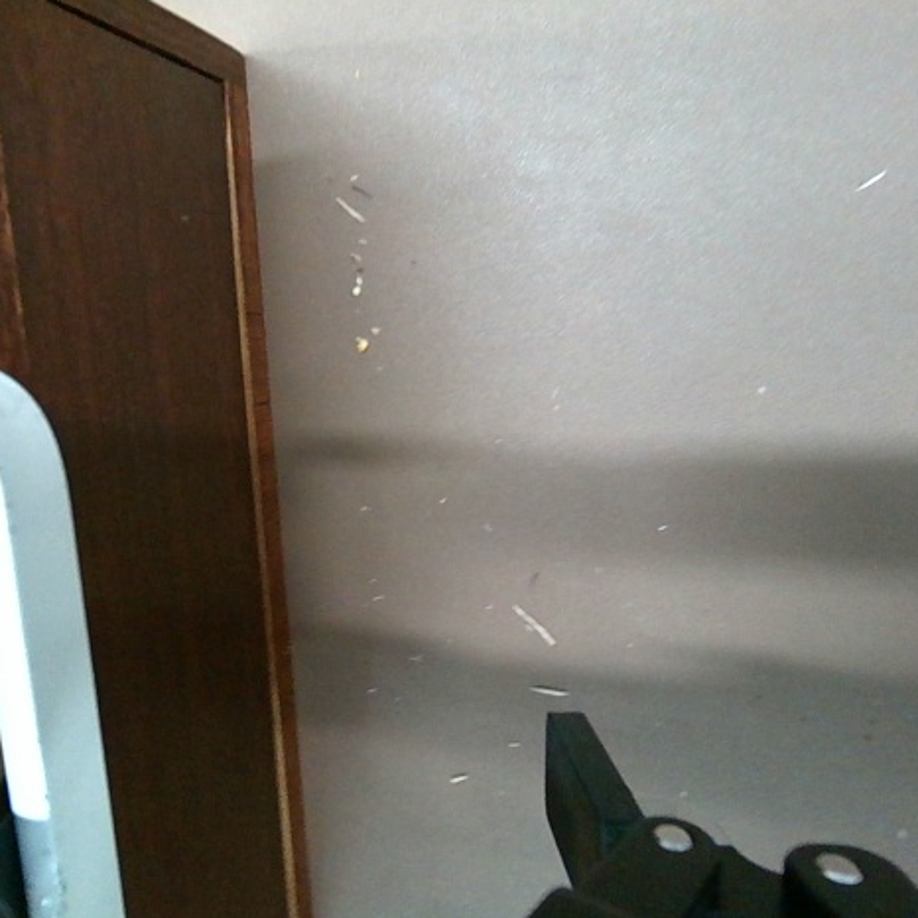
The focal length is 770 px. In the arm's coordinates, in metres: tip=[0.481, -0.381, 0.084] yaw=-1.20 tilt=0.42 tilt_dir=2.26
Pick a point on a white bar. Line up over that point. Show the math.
White bar: at (34, 603)
Spot straight below the gripper: (452, 585)
Error right in the image ≈ -0.021 m
Error up in the image ≈ 0.050 m, ignoring height (the point only appears below the landing spot because of the viewpoint)
Image right, in the arm's axes = (cos(yaw), sin(yaw)) = (cos(-1.20), sin(-1.20)) = (0.362, -0.932)
Image up, in the arm's axes = (-sin(yaw), cos(yaw)) = (0.932, 0.362)
Move = error right × image right + error up × image up = -0.021 × (0.362, -0.932) + 0.050 × (0.932, 0.362) = (0.039, 0.038) m
New position = tip + move = (0.481, -0.381) + (0.039, 0.038) = (0.520, -0.343) m
Distance to move = √(0.039² + 0.038²) = 0.054 m
Lined up before the move (within 0.02 m)? 0.054 ≥ 0.02, so no
